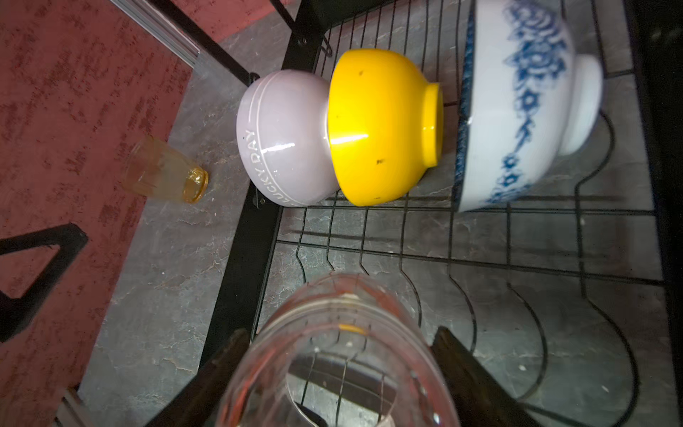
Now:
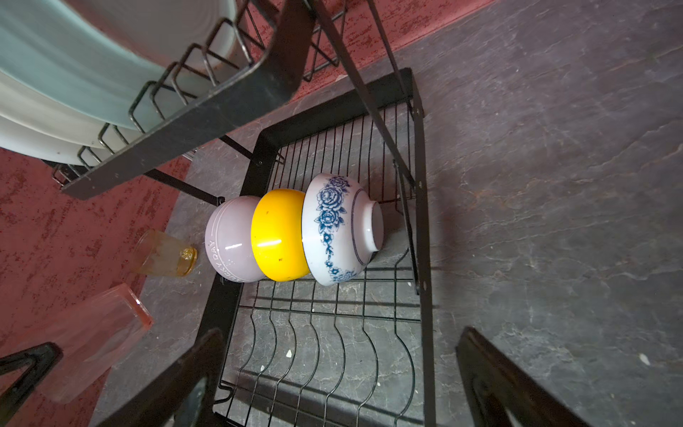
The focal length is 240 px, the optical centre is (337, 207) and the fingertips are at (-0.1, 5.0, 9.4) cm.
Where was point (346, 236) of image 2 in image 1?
[561, 104]
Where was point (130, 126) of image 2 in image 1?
out of view
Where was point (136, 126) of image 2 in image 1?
out of view
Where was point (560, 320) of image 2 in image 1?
out of view
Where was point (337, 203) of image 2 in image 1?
[554, 29]
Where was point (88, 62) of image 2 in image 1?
out of view
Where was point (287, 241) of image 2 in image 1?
[395, 127]
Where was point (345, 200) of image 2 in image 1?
[564, 28]
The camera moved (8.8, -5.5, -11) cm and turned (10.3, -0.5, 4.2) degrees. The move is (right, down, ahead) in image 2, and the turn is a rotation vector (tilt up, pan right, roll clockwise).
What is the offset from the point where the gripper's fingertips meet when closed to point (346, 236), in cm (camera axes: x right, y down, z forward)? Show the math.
Same point in image 1: (561, 104)
Lens distortion: small
Without the rotation = (561, 104) rotated by (-10.3, 0.5, -4.2) degrees = (544, 136)
Parallax in x = 544 − 346 = 198 px
Pixels from centre = 544 − 337 = 207 px
Depth = (focal length × move right − pixels from centre × move ahead) / parallax = (240 × 8.8 − 207 × (-11)) / 198 = (2112 − (-2277)) / 198 = 4389 / 198 = 22.2 cm
Right of the camera ≈ 0.8 cm
Down from the camera ≈ 2.5 cm
From the fingertips = (right, down, depth) − fingertips = (0.8, 2.5, 22.2) − (-0.1, 5.0, 9.4) = (0.9, -2.5, 12.8) cm
Between the fingers? no
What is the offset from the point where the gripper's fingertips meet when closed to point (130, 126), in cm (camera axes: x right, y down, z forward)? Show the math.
Same point in image 1: out of view, so can't triangulate
Depth by eye ≈ 14.1 cm
Right of the camera ≈ -12.2 cm
Down from the camera ≈ -4.5 cm
From the fingertips = (right, down, depth) − fingertips = (-12.2, -4.5, 14.1) − (-0.1, 5.0, 9.4) = (-12.1, -9.5, 4.7) cm
Between the fingers? no
